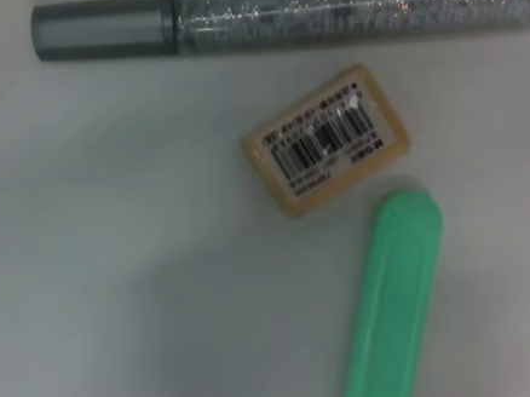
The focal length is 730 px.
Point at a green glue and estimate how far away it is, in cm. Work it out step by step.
Position in the image: (386, 337)
Endpoints: (353, 345), (419, 356)
Size in pixels = √((419 − 353)² + (356 − 345)²) = 67 px
Actual size ≈ 1.5 cm
Distance from the camera = focal length × actual size ÷ size in pixels = 730 × 1.5 ÷ 67 = 16.3 cm
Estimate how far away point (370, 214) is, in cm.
17.6
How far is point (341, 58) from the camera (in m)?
0.172
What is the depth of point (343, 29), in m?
0.162
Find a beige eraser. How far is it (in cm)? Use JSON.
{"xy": [326, 141], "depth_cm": 16.4}
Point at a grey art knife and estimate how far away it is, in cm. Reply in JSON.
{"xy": [289, 12], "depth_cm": 16.1}
